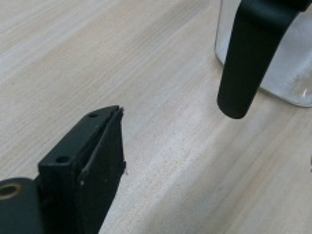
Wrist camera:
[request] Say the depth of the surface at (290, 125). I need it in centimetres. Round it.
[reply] I'd say 15 centimetres.
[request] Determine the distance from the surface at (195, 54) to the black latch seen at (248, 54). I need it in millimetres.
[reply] About 81 millimetres apart.
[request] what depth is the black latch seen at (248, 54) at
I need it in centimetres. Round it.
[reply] Maybe 11 centimetres.
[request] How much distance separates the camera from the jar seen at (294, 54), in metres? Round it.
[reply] Somewhere near 0.13 metres.
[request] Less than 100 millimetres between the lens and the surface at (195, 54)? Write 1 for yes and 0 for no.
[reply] 0
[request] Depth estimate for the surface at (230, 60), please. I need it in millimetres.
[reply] I'd say 113 millimetres.
